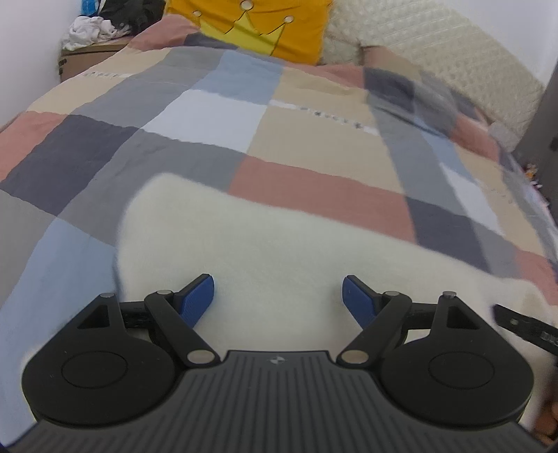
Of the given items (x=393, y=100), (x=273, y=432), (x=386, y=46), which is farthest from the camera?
(x=386, y=46)

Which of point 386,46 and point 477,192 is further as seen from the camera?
point 386,46

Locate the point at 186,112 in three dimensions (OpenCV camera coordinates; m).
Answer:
(-0.156, -0.184, 0.401)

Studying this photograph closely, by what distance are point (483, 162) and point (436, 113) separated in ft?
0.765

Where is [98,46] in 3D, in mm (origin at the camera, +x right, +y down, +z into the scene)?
(-700, -681, 666)

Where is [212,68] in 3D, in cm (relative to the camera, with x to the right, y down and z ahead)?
(-16.3, -37.8, 56.3)

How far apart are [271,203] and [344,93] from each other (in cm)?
50.2

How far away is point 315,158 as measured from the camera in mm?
394

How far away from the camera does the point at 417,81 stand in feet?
2.547

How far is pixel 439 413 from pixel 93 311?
0.110m

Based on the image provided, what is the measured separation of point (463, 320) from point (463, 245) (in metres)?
0.346

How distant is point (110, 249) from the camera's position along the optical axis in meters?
0.209

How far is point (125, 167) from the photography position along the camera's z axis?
283mm

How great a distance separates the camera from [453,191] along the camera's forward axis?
45.6cm

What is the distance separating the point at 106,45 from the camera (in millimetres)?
676

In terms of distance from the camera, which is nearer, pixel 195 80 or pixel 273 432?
pixel 273 432

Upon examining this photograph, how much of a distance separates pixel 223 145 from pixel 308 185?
13.3cm

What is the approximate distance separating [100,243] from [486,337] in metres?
0.279

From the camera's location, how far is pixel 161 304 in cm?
9.0

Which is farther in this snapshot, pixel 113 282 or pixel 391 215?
pixel 391 215

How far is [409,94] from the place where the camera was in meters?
0.675

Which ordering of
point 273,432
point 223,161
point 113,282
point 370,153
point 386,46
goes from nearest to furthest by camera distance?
1. point 273,432
2. point 113,282
3. point 223,161
4. point 370,153
5. point 386,46

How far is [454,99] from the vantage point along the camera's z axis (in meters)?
0.804
